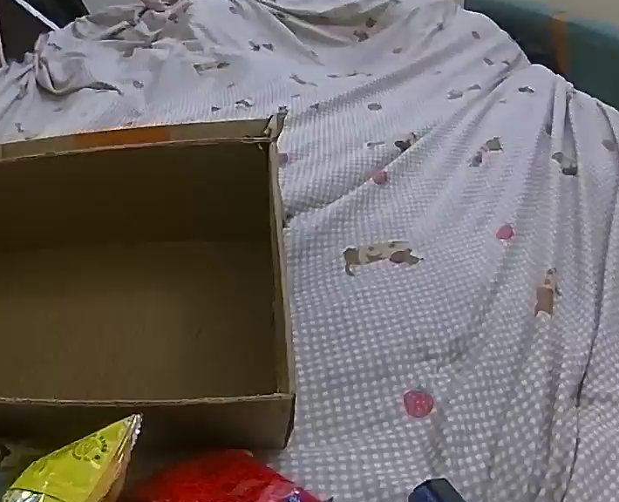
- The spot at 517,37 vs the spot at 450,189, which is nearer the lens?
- the spot at 450,189
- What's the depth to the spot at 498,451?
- ~11.8 inches
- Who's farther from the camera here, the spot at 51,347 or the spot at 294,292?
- the spot at 294,292
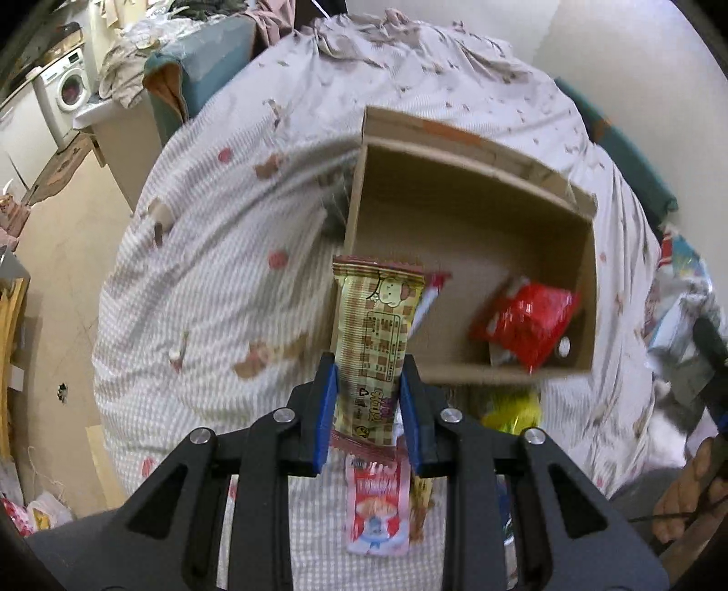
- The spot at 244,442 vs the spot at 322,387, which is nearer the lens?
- the spot at 244,442
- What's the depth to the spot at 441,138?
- ~14.2 inches
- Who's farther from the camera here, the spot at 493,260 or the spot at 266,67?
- the spot at 266,67
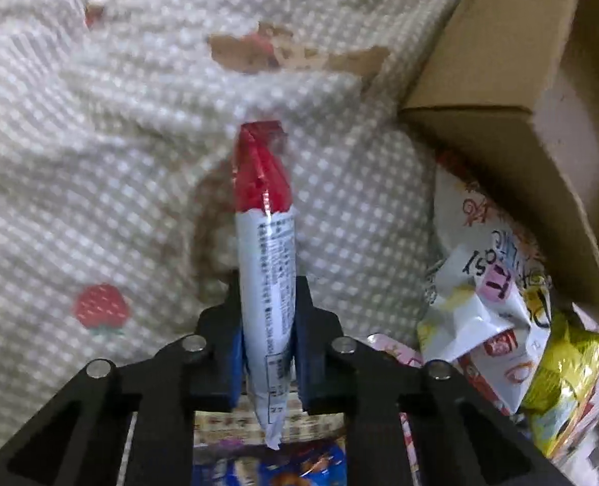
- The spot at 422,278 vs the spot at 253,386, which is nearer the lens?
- the spot at 253,386
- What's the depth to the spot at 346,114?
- ~5.1 inches
